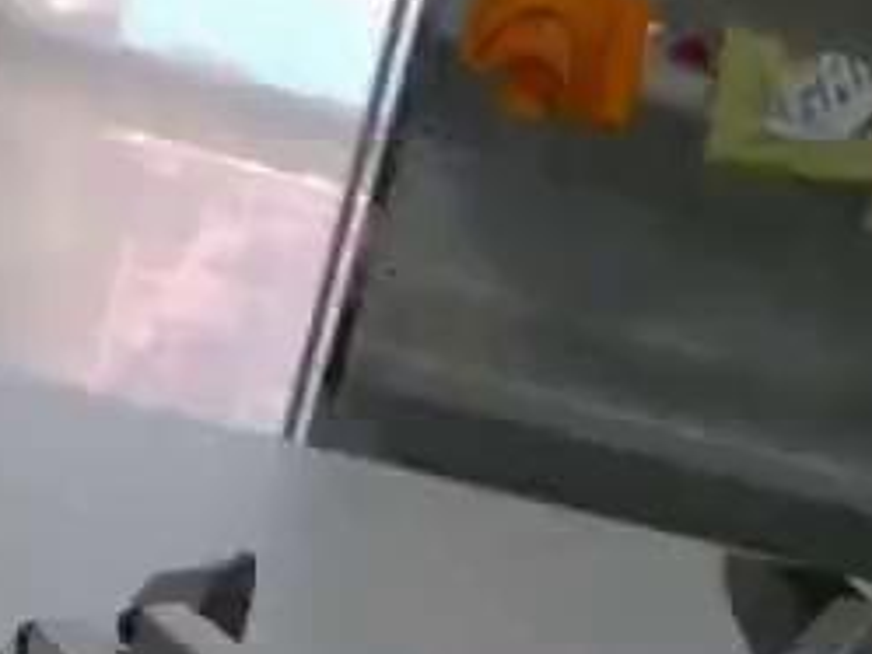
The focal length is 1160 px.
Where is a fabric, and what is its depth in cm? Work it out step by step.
Location: (558, 19)
Endpoints: (468, 26), (640, 58)
Apparent span = sqrt((640 - 468)^2 + (58 - 26)^2) = 175 px
True span ≈ 17.5 cm
Distance from the camera = focal length * true span / apparent span = 1160 * 17.5 / 175 = 116.0 cm
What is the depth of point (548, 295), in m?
1.592
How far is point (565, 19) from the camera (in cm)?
114.1
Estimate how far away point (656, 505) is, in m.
1.617
